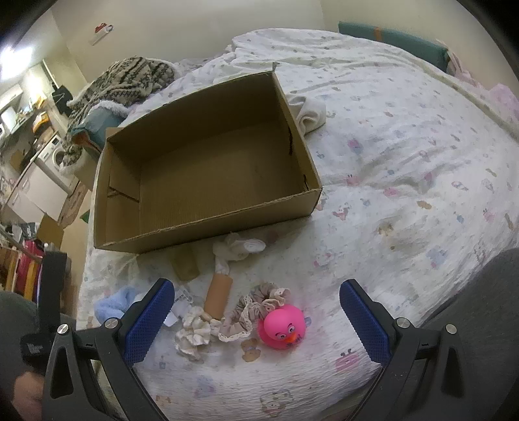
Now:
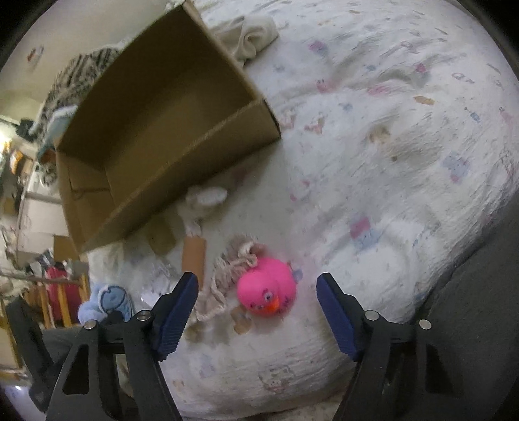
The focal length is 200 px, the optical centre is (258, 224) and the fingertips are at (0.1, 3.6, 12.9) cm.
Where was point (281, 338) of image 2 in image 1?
[287, 367]
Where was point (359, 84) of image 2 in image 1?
[379, 184]
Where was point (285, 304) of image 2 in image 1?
[297, 340]
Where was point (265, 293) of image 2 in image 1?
[289, 326]
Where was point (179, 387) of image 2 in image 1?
[163, 403]
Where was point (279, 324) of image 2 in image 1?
[286, 356]
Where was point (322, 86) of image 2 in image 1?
[350, 180]
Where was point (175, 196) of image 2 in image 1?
[211, 235]
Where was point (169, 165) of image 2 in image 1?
[228, 213]
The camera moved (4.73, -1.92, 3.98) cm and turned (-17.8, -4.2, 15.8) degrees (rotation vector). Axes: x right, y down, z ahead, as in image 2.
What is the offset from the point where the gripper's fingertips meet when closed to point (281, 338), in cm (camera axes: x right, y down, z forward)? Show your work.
In image 1: (287, 367)
Lens distortion: too large to triangulate
Estimated depth ≈ 12.9 cm
Right of the camera ≈ 1.7 cm
Down from the camera ≈ 8.4 cm
From the fingertips = (right, down, depth) - fingertips = (1.7, 8.4, 12.9) - (0.1, 3.6, 12.9) = (1.6, 4.8, 0.0) cm
If I closed now, would that point be between the fingertips? no
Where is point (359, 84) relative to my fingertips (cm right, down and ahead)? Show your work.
In image 1: (379, 184)
Lens distortion: too large to triangulate
Estimated depth ≈ 15.8 cm
Right of the camera ≈ 11.2 cm
Down from the camera ≈ -15.6 cm
From the fingertips = (right, down, depth) - fingertips = (11.2, -15.6, 15.8) - (0.1, 3.6, 12.9) = (11.1, -19.2, 2.9) cm
If I closed now, would that point be between the fingertips? no
